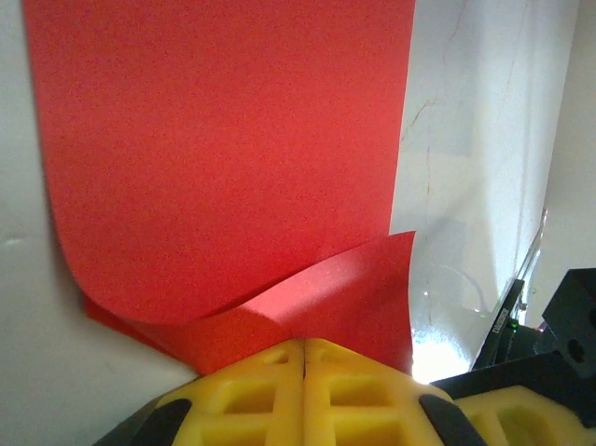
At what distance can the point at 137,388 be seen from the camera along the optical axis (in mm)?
63

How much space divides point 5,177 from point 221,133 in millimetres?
33

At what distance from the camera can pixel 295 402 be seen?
0.063m

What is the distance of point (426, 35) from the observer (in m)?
0.124

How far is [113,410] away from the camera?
0.060 m

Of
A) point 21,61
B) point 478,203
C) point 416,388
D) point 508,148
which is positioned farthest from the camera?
point 508,148

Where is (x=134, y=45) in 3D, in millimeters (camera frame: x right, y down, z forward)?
(-23, -25, 52)

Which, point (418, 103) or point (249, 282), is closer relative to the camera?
point (249, 282)

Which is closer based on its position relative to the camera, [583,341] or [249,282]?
[249,282]

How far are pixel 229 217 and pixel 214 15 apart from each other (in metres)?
0.035

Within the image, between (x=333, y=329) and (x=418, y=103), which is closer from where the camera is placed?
(x=333, y=329)

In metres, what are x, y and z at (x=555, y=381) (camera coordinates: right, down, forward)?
(0.065, 0.040, 0.092)

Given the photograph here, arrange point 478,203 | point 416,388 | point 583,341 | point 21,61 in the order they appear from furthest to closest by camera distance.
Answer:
point 478,203, point 583,341, point 416,388, point 21,61

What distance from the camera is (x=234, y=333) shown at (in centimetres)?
7.6

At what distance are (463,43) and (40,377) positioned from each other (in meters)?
0.176

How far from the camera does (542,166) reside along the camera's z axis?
433 millimetres

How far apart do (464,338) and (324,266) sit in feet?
0.718

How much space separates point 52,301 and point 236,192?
0.035 meters

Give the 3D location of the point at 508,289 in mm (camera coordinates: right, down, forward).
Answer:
(234, 73, 403)

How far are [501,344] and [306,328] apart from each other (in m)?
0.340

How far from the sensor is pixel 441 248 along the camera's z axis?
181 mm

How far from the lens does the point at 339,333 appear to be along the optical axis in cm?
10.8

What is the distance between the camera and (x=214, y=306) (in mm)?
72
